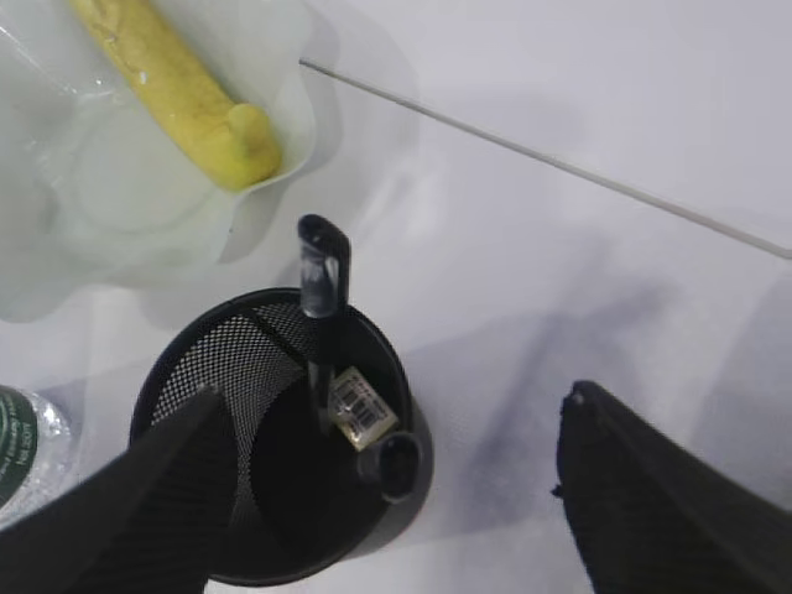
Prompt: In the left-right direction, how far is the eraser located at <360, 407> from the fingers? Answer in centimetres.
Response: Left: 1.2 cm

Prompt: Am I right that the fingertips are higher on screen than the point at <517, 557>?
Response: Yes

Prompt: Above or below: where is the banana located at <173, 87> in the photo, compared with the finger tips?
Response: Above

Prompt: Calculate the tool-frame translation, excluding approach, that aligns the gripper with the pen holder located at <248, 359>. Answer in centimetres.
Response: Left: 5.2 cm and down: 5.0 cm

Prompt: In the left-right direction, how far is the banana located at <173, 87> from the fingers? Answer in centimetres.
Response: Left: 10.9 cm

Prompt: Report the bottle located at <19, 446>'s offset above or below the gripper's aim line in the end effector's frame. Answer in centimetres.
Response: Down: 9.4 cm

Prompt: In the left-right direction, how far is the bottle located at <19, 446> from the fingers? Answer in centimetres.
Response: Left: 15.0 cm

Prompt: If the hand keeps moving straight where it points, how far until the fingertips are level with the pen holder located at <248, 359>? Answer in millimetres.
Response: 95 mm

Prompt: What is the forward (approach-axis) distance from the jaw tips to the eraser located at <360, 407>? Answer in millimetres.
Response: 114 mm

